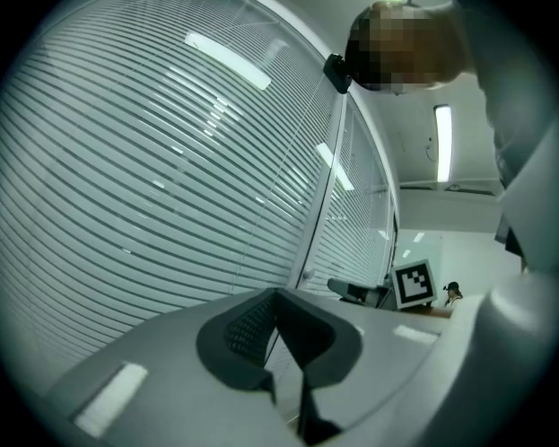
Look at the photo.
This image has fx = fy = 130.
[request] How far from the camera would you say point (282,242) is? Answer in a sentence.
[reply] The camera is 32.9 cm from point (282,242).
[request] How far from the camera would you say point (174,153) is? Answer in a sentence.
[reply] The camera is 17.6 cm from point (174,153).
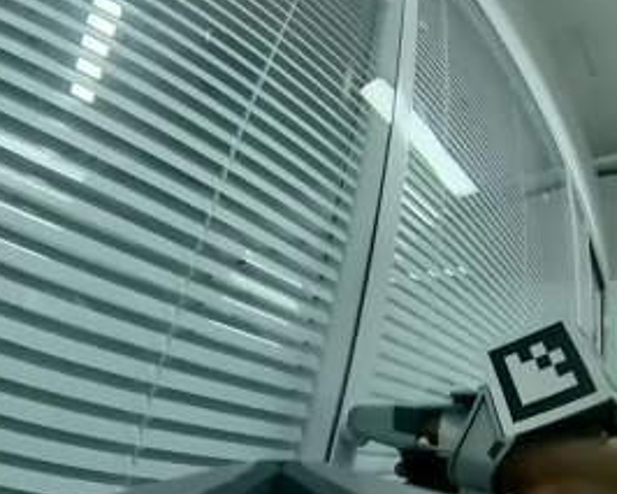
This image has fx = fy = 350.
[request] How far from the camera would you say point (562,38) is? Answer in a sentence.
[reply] The camera is 188.8 cm from point (562,38).
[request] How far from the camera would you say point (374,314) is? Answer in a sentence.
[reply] The camera is 34.4 cm from point (374,314).
